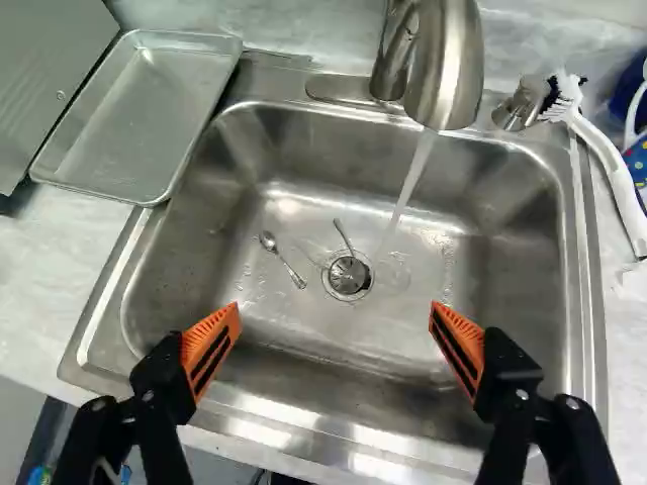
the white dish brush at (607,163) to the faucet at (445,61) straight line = 35.3 centimetres.
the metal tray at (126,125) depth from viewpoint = 38.5 centimetres.
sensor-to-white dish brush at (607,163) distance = 31.9 centimetres.
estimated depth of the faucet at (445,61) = 14.9 centimetres.
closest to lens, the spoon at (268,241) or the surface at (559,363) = The surface at (559,363).
